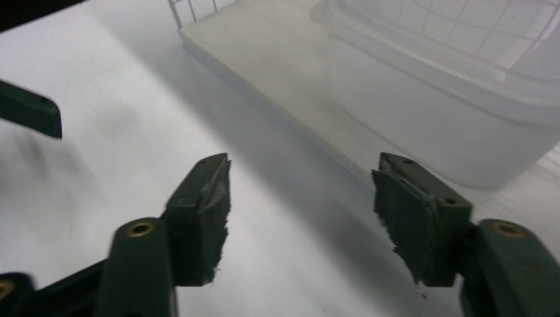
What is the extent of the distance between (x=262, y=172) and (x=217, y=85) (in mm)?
95

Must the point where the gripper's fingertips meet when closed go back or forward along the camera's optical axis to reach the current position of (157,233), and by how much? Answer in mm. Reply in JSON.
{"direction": "back", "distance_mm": 48}

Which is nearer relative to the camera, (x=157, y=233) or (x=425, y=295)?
(x=157, y=233)

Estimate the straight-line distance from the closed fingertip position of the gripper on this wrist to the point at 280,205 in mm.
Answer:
61

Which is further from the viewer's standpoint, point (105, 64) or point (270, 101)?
point (105, 64)

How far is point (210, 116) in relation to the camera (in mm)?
216

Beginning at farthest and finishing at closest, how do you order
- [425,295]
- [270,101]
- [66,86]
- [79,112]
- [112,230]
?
1. [66,86]
2. [79,112]
3. [270,101]
4. [112,230]
5. [425,295]

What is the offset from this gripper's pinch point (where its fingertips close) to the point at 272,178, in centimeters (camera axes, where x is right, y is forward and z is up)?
(-1.3, 6.7, -0.6)

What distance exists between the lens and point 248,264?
5.94 inches

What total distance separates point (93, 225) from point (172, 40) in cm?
18.9

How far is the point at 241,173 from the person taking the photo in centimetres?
18.4

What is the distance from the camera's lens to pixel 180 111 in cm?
22.1

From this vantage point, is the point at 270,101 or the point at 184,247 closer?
the point at 184,247

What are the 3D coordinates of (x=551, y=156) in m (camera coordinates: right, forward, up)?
(0.146, 0.153, 0.001)

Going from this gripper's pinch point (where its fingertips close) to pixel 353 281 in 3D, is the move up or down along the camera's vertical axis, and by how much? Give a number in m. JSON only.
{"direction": "down", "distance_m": 0.055}

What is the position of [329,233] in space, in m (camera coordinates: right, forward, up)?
(0.027, 0.157, -0.041)

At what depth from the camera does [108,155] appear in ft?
0.661

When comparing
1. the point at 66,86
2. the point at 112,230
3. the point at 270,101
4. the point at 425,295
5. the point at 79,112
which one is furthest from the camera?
the point at 66,86

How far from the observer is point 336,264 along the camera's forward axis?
0.482 ft

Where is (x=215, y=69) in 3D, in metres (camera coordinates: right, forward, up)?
(-0.055, 0.247, 0.077)

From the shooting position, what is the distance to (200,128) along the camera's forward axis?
0.687 feet

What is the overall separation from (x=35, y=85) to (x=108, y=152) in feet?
0.414

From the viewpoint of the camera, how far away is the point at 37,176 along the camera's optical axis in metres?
0.196

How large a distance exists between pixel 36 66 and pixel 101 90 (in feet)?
0.288

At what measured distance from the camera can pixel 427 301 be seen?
13.3 cm

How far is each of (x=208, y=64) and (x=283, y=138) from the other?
11.0 centimetres
